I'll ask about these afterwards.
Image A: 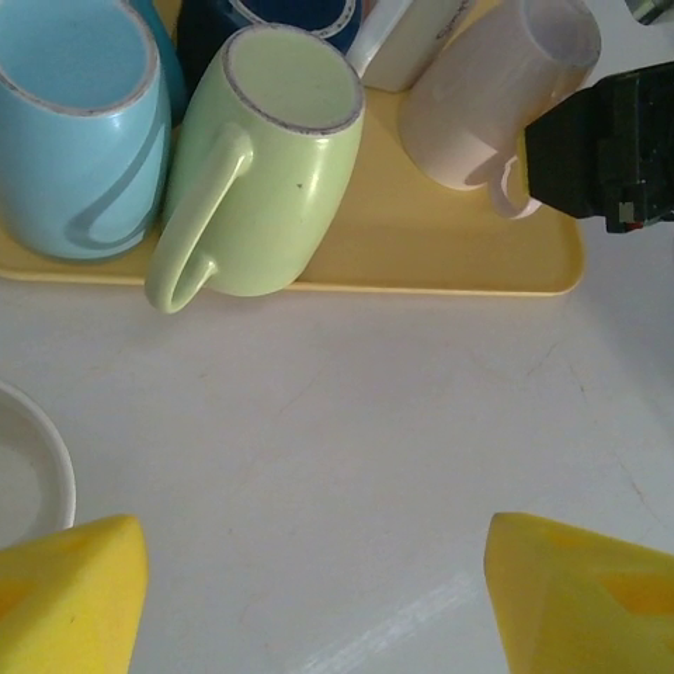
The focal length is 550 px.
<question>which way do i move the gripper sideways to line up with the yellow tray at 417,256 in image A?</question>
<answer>right</answer>
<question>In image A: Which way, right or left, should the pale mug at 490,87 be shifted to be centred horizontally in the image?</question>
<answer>left</answer>
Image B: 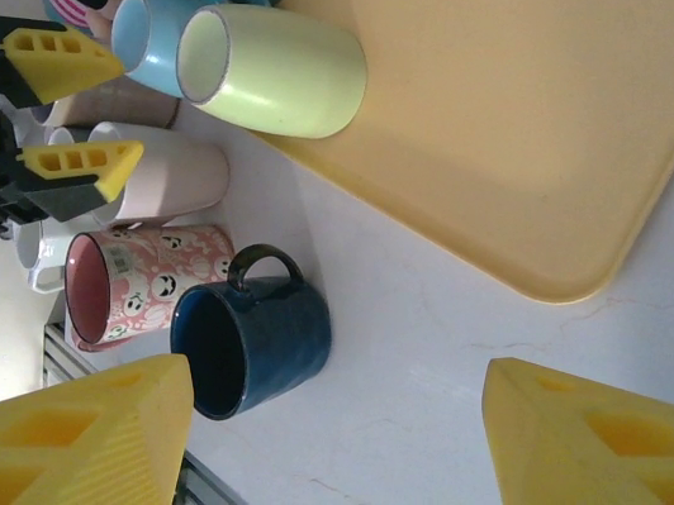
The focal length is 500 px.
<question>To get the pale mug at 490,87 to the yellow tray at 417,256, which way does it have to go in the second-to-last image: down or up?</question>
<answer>down</answer>
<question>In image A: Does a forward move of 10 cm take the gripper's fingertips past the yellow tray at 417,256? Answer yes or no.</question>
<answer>no</answer>
